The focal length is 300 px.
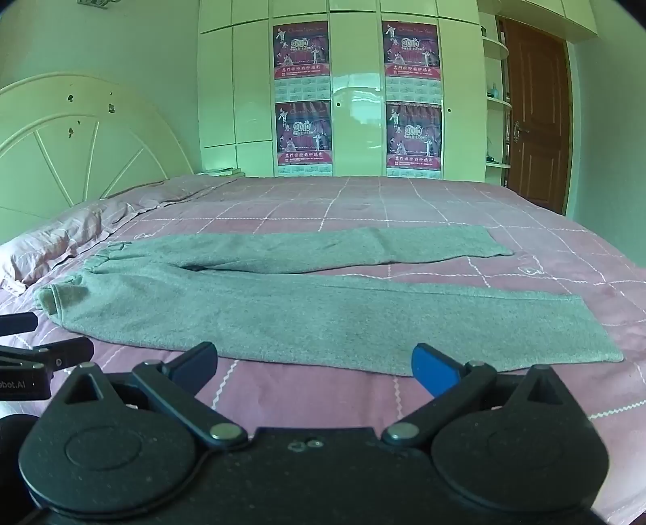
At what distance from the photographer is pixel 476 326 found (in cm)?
28.2

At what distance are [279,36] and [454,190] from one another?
1591mm

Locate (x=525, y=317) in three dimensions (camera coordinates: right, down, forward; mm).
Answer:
(238, 47, 282)

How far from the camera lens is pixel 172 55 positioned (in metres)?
1.405

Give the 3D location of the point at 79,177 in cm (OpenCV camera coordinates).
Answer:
(-101.2, -42.4, 94.9)

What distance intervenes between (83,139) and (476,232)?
1485mm

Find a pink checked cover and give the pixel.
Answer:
(404,202)

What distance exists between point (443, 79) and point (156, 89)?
1.821 meters

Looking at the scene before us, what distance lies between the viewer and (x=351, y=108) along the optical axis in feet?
5.819

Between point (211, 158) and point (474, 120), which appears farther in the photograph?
point (211, 158)

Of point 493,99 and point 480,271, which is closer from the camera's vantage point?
point 480,271

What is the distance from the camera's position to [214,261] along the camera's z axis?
1.549 feet

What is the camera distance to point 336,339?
11.20 inches

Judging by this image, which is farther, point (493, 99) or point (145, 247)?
point (493, 99)

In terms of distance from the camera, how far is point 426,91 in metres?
1.642

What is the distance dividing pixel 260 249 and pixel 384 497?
1.759 ft

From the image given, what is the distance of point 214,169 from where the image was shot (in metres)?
2.067

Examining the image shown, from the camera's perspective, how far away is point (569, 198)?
6.836ft
